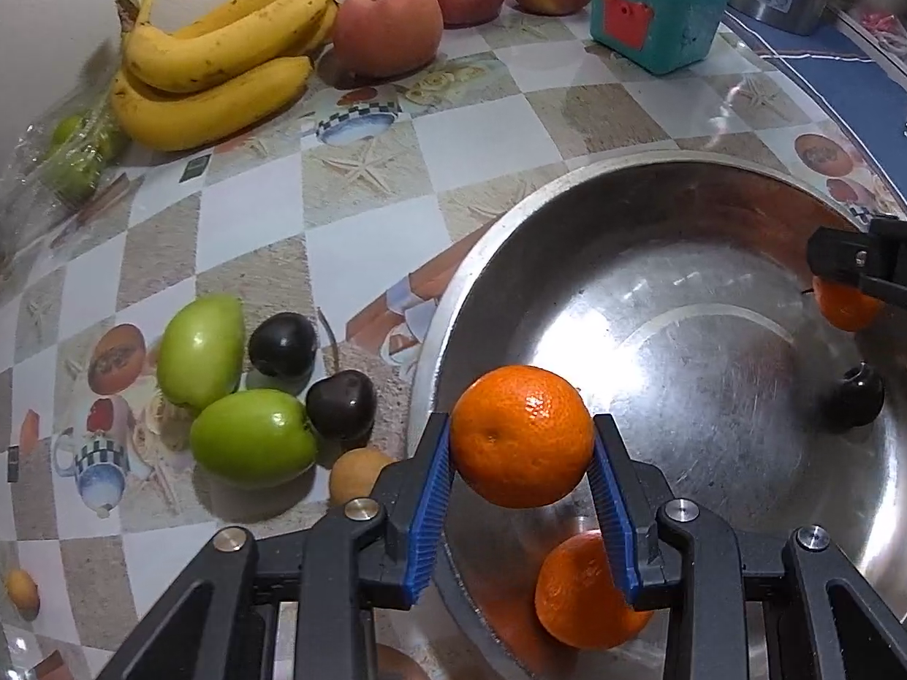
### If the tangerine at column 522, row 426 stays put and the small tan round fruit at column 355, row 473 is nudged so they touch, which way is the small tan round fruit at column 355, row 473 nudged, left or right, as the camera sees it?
Right.

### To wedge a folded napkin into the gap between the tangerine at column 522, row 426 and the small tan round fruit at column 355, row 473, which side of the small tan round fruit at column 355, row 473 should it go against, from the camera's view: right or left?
Right.

